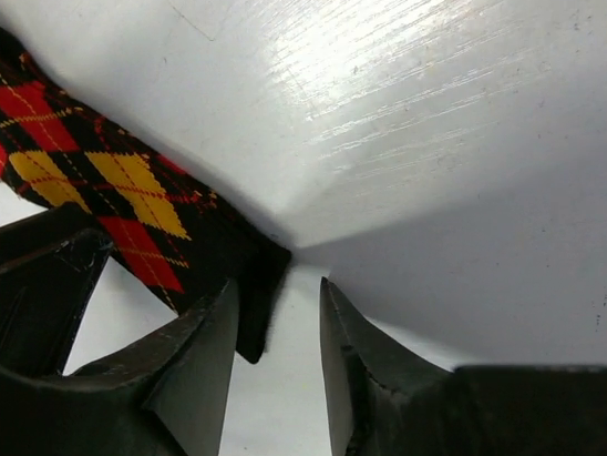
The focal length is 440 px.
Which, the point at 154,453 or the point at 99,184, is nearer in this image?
the point at 154,453

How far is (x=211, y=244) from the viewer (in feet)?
0.533

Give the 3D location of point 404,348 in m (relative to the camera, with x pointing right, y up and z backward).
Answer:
(0.021, -0.025, -0.089)

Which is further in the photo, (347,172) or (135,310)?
(135,310)

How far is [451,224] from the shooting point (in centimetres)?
11.4

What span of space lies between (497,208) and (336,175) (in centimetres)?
4.5

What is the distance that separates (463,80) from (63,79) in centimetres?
16.8

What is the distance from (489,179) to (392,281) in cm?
4.5

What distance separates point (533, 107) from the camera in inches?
3.59

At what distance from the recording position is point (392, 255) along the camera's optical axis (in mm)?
130

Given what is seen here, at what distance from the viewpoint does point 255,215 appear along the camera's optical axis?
6.15 inches

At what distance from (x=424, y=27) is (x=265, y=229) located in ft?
0.278

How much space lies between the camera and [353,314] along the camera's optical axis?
0.111 meters

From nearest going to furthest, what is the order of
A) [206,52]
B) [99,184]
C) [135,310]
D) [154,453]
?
1. [154,453]
2. [206,52]
3. [99,184]
4. [135,310]

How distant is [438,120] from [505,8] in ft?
0.085

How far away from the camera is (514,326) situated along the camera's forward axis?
11.7cm

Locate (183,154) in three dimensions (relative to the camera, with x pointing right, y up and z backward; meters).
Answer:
(-0.045, 0.027, -0.163)

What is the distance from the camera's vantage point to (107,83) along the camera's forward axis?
0.169m

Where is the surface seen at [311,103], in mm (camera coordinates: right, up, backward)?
(2, 34, -121)

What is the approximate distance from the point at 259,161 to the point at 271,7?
0.046m

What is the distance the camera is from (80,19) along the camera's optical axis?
0.528ft

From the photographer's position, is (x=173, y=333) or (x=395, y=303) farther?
(x=395, y=303)

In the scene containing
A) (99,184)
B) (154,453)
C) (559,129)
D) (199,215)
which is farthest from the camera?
(99,184)
